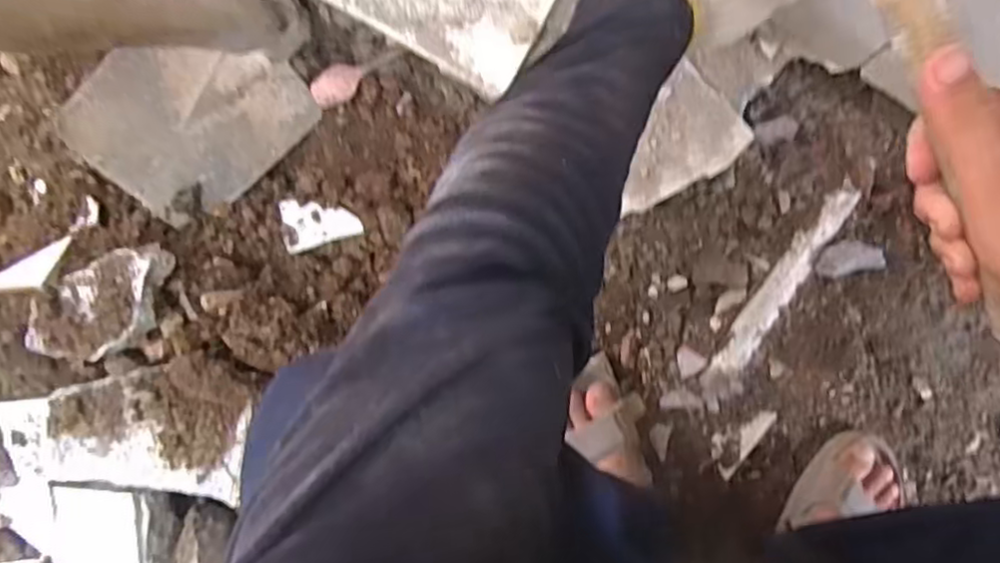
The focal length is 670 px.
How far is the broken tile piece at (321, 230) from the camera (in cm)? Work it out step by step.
Edge pixels: (281, 227), (364, 227)
Physical size ≈ 9.1 cm
Apparent size = 364 - 281 = 83 px
Depth = focal length × physical size / apparent size = 670 × 9.1 / 83 = 73.5 cm
